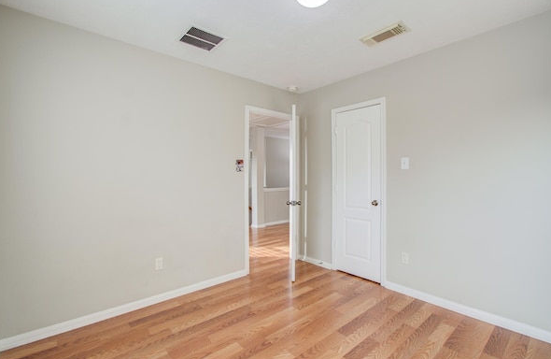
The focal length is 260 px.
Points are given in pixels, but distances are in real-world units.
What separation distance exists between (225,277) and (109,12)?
2.87 metres

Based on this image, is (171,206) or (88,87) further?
(171,206)

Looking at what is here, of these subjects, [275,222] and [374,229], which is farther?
[275,222]

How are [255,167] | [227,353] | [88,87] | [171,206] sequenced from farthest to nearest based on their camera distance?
1. [255,167]
2. [171,206]
3. [88,87]
4. [227,353]

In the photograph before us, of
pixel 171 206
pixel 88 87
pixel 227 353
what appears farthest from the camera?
pixel 171 206

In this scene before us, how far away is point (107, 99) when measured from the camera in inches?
95.6

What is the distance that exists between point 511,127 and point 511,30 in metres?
0.83

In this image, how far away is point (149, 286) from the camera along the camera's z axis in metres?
2.69

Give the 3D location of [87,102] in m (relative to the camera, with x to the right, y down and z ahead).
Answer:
(-1.66, -0.68, 2.32)

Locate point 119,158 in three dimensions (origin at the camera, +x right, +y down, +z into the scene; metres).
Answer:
(-1.48, -0.20, 2.49)

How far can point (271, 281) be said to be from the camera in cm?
324

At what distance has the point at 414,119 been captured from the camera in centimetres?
281

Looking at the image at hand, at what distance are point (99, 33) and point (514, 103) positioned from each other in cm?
368

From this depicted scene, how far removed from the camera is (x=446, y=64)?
2.56 meters

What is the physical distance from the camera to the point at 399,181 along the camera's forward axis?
9.63ft

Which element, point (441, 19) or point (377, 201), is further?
point (377, 201)

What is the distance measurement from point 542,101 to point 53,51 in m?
4.00

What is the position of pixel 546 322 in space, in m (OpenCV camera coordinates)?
(2.15, 1.13, 2.06)

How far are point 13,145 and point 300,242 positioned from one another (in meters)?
3.42

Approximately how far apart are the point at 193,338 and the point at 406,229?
2357 mm

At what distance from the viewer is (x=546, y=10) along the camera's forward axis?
2019 mm

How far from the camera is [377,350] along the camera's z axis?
6.46 ft

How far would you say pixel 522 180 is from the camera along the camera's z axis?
215 cm
